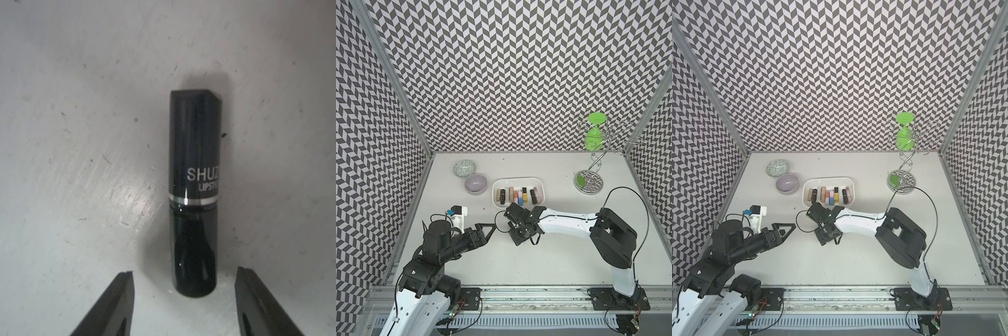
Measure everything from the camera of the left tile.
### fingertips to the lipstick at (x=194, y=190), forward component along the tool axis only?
7 millimeters

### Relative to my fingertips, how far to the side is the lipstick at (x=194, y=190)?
5 millimeters to the right

